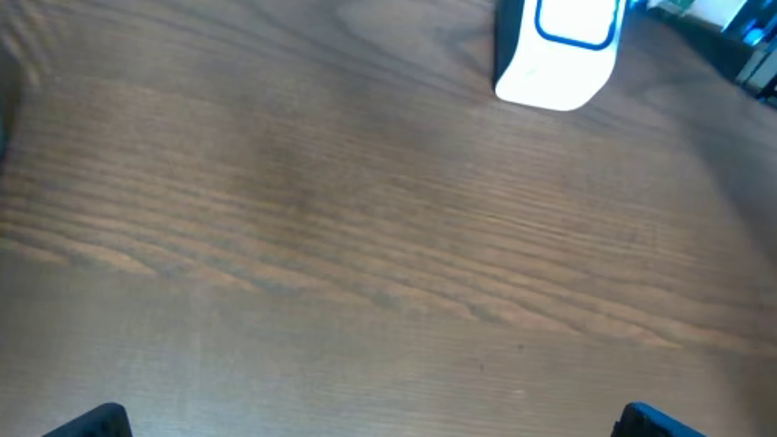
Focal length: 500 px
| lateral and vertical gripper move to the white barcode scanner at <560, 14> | right: 15.4 cm; up: 7.1 cm |
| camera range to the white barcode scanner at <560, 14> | 40.0 cm |
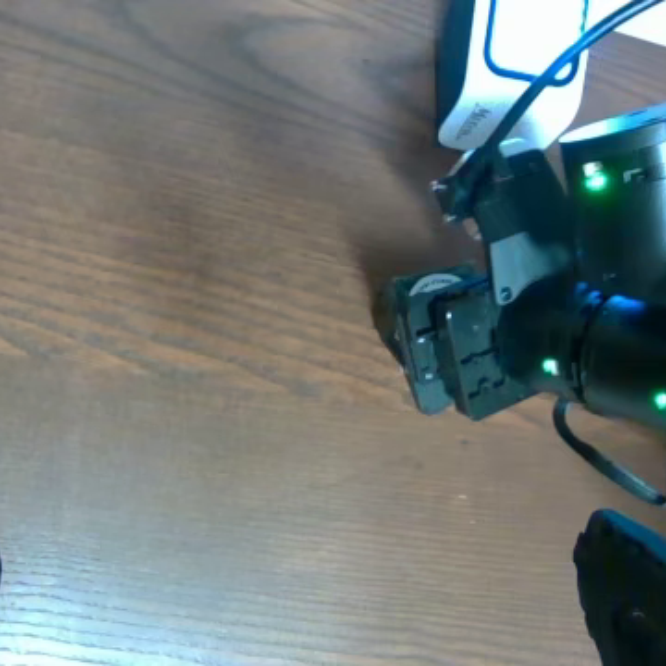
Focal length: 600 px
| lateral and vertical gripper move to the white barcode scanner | right: 14.9 cm; up: 7.6 cm |
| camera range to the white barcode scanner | 39.8 cm |
